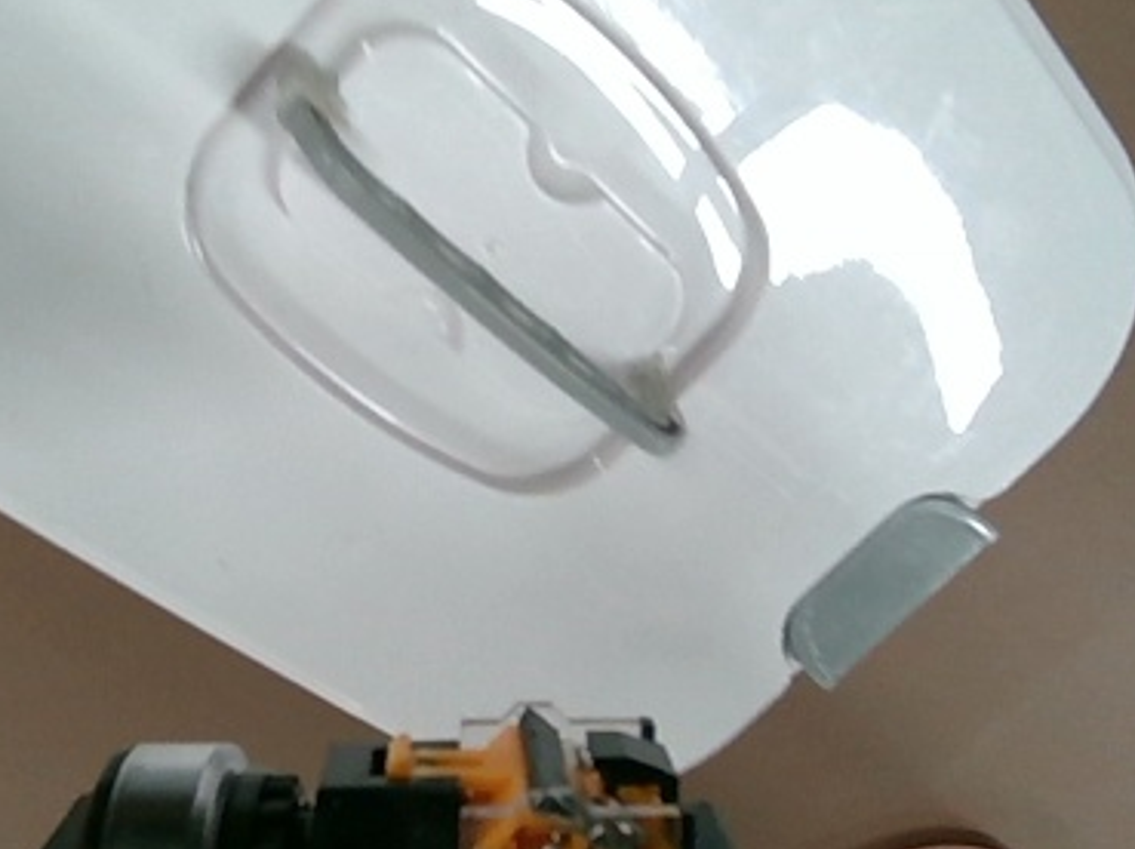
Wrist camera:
Q: If something is placed just left of the box lid in the picture, is it on the side of the box lid that faces the grey latch? Answer in JSON.
A: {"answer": "no"}
Q: Working up from the photo's lower edge, would the grey latch be met sooner than the box lid? Answer in JSON.
A: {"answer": "yes"}
Q: If this photo were mirrored left to right, would the box lid end up on the left half? Answer in JSON.
A: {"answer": "no"}
Q: If you swept your gaze across the photo from one side edge to the other, which edge, right or left, should you start from to reach the grey latch as late as possible? Answer in JSON.
A: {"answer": "left"}
Q: Pulling a blind down over this picture from the top, which disappears first: the grey latch or the box lid? Answer in JSON.
A: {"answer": "the box lid"}
